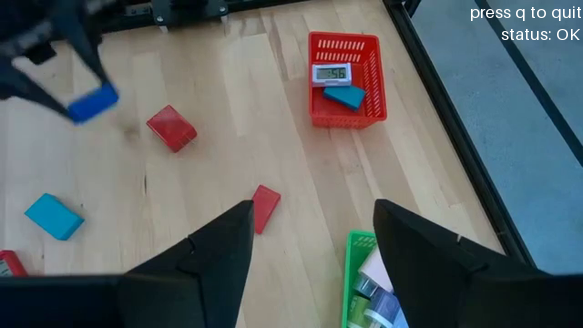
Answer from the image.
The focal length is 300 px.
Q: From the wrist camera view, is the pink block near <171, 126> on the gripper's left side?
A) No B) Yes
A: B
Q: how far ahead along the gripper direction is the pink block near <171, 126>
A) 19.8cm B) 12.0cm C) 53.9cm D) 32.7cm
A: D
